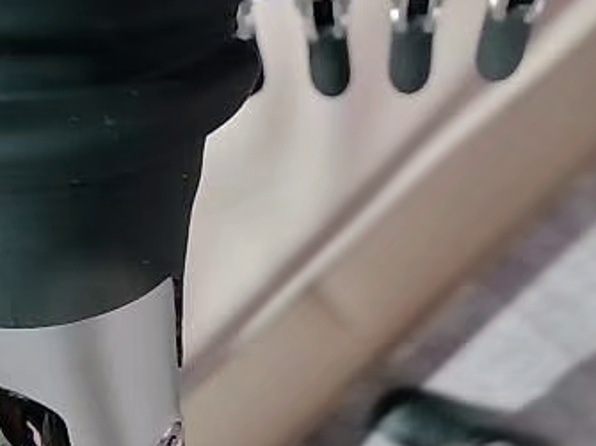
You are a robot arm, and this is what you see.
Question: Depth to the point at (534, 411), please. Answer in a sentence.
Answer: From the lens, the point at (534, 411) is about 0.602 m away.

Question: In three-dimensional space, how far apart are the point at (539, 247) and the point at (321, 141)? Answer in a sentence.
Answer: The point at (539, 247) and the point at (321, 141) are 0.397 m apart.

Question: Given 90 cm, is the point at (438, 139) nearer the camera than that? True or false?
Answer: True.

